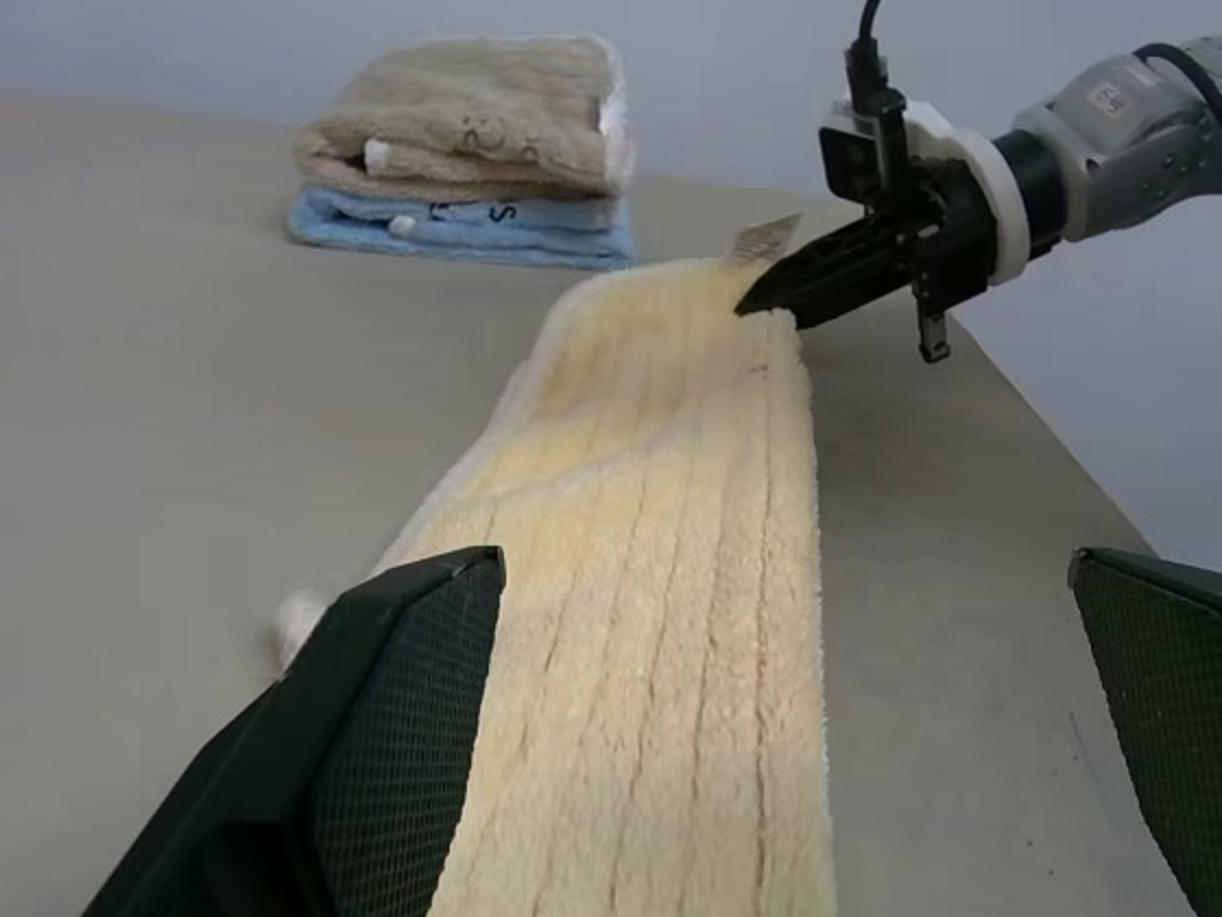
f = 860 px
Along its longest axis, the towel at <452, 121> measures 0.140 m.
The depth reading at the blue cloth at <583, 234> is 0.411 m.
